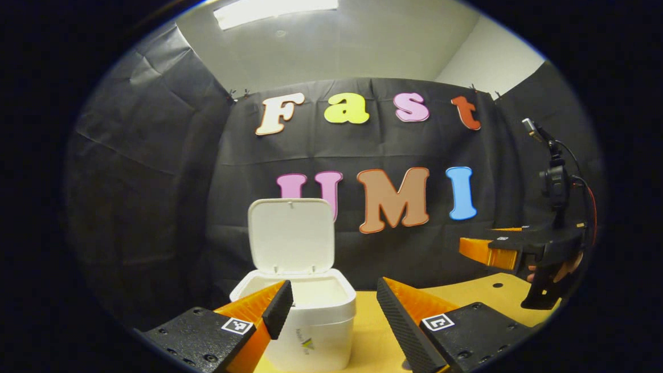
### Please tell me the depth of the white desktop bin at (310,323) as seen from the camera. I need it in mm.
It's 205mm away.

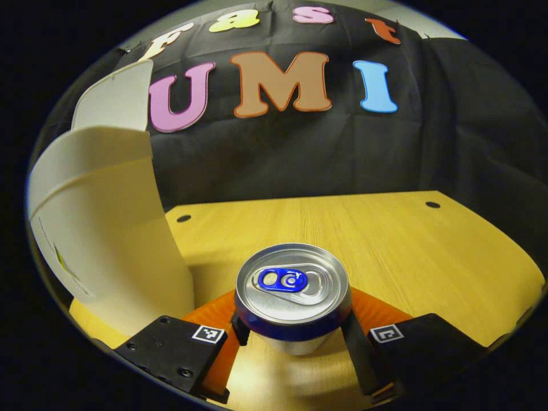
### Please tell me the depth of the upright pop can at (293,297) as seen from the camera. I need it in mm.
It's 82mm away.

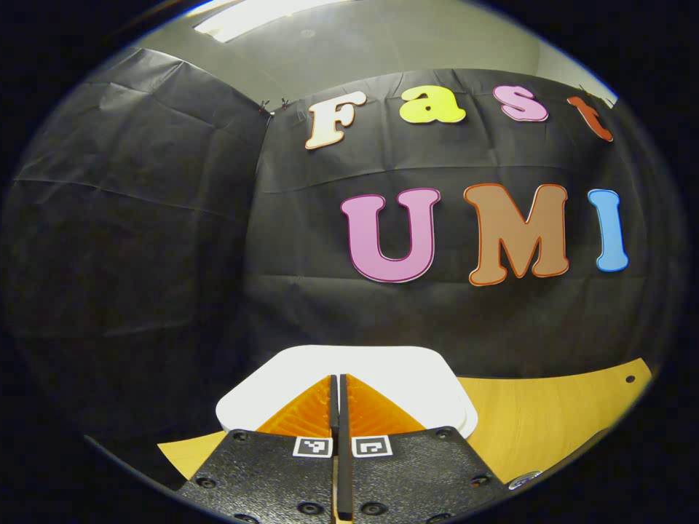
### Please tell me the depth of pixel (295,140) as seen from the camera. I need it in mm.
It's 828mm away.

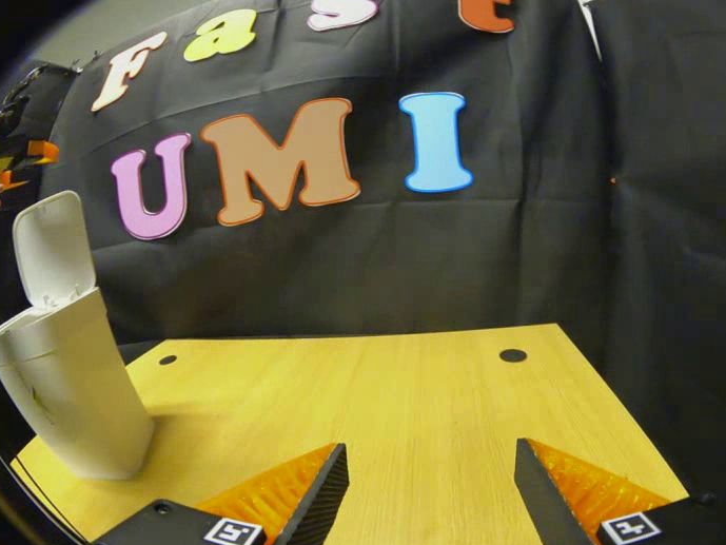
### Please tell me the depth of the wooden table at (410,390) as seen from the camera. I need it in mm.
It's 528mm away.

